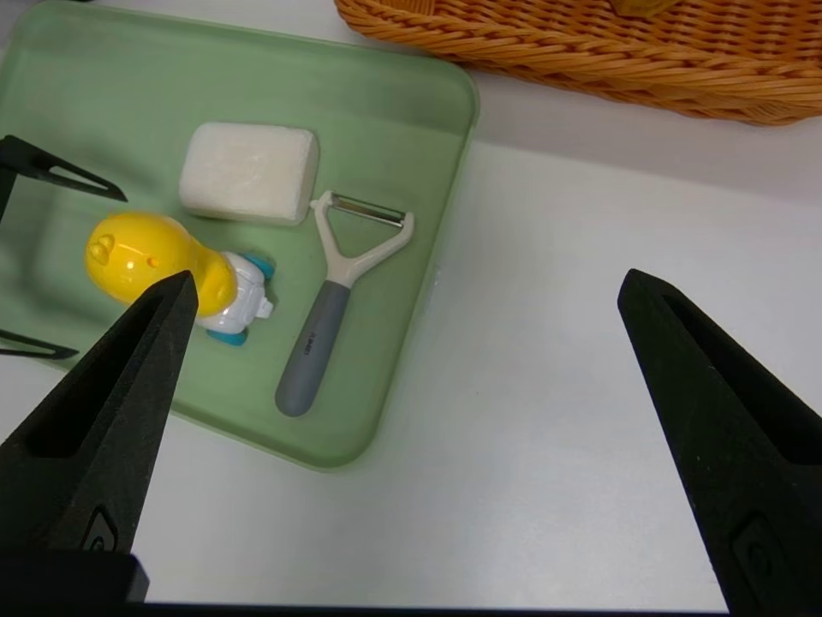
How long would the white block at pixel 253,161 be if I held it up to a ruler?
I'd guess 8.7 cm.
